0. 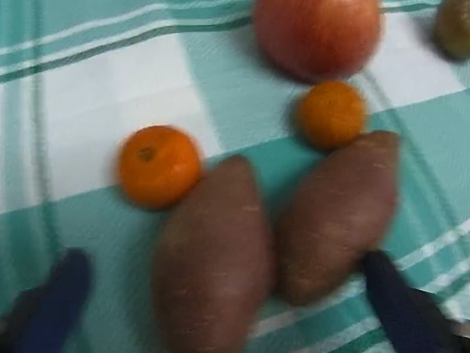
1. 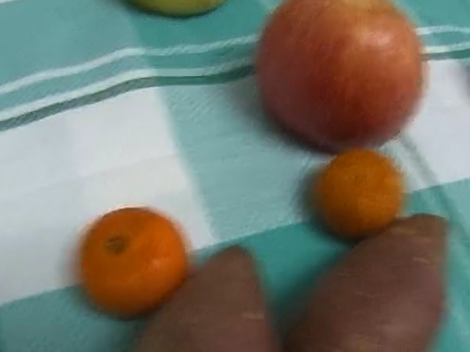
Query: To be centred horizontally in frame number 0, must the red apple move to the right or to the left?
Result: left
